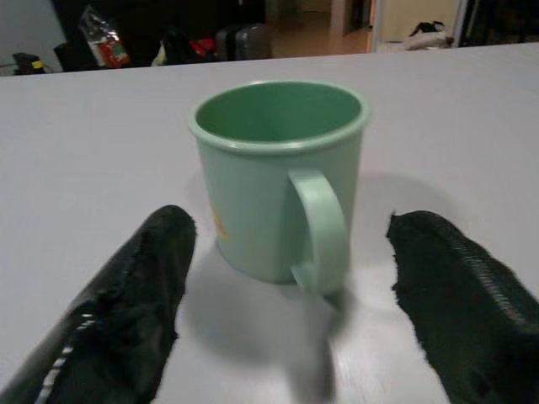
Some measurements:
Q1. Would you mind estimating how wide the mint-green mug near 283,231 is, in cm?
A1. I'd put it at 7.4 centimeters.

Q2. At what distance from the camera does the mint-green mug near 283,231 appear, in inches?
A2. 6.2 inches or so.

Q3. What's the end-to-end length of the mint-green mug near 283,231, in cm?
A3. close to 11.3 centimeters

